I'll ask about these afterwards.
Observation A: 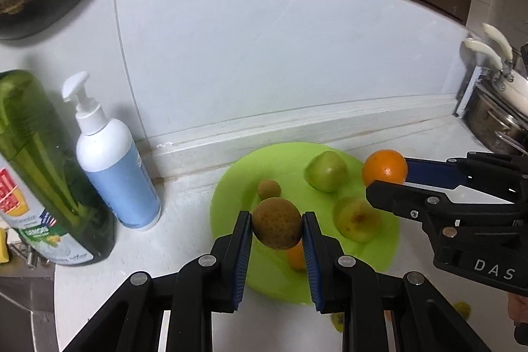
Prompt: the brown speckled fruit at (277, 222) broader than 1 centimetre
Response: Yes

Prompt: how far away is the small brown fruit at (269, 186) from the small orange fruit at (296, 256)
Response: 9.0 centimetres

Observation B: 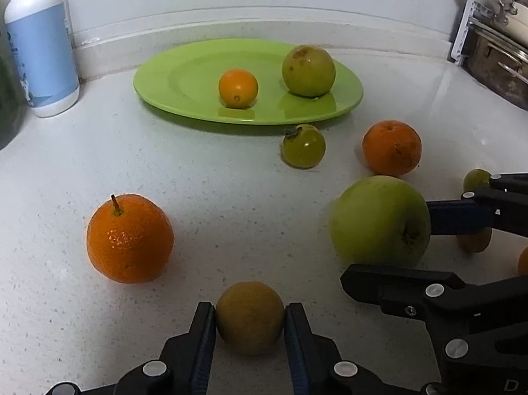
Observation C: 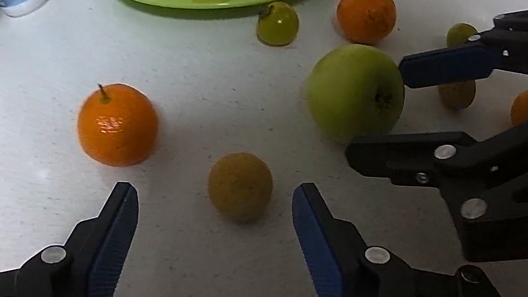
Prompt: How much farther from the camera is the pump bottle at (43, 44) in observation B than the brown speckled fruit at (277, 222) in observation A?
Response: 8.0 centimetres

